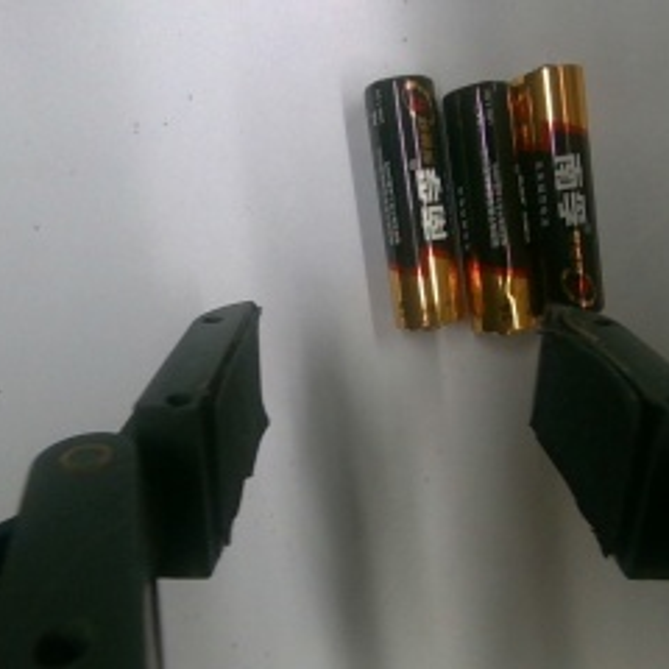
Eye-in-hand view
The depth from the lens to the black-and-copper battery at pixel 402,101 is 4.7 inches.
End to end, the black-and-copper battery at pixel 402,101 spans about 2.0 inches.
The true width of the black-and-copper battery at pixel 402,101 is 0.5 inches.
